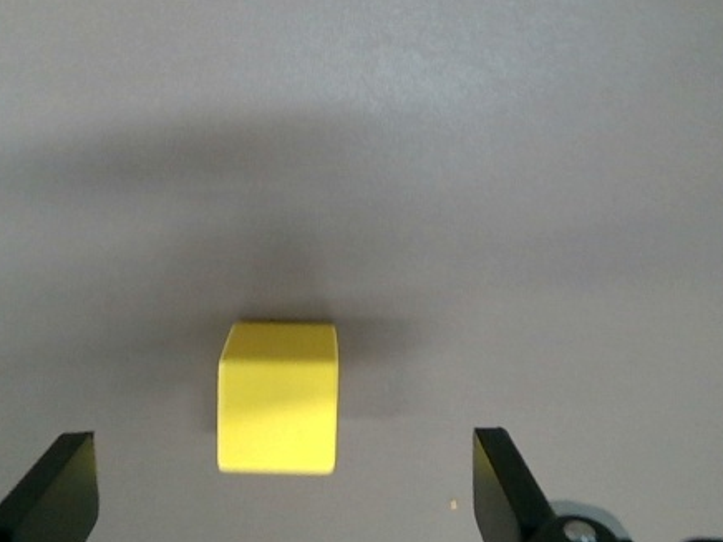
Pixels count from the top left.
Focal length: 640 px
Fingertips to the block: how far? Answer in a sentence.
The Euclidean distance from the gripper fingertips to the block is 10.2cm.
